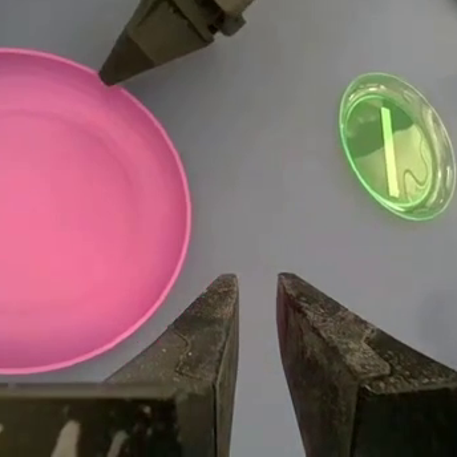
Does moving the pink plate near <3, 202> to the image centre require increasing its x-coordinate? Yes
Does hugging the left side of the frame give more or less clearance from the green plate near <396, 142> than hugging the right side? More
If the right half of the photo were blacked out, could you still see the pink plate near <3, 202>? Yes
